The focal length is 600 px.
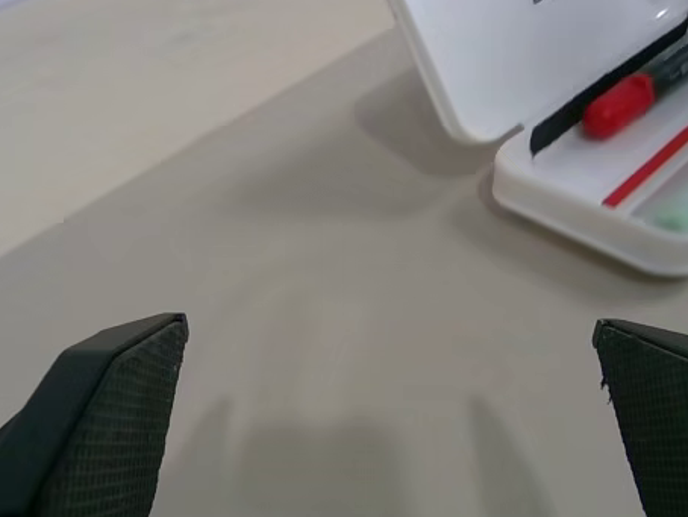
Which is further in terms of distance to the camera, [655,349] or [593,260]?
[593,260]

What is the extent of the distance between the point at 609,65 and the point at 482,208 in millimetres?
85

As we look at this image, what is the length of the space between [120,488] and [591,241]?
0.17m

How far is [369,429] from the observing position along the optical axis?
17.0 centimetres

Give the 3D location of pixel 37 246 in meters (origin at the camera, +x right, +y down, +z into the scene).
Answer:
(-0.139, -0.005, 0.273)

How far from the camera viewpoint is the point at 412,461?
0.526 feet

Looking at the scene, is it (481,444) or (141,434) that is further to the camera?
(481,444)

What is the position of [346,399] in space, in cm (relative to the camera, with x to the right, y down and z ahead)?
(0.1, 4.3, 17.9)

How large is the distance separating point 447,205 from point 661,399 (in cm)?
16.7

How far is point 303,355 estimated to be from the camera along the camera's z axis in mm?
194

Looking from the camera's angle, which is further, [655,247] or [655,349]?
[655,247]

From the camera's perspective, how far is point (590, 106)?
0.811 feet

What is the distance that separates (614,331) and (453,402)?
8.3 cm

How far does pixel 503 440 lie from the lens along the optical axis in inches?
6.30

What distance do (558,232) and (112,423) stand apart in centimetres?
18.8

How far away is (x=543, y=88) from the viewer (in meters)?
0.24

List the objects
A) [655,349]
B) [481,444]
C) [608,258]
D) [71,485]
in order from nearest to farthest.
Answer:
[71,485], [655,349], [481,444], [608,258]

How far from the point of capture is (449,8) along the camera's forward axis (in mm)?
222

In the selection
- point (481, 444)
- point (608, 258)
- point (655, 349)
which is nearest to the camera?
point (655, 349)

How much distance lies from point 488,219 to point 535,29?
0.08 meters

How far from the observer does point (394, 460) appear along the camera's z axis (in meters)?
0.16

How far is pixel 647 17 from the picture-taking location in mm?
269

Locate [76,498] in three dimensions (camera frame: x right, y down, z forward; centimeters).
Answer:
(-2.9, 2.6, 6.2)
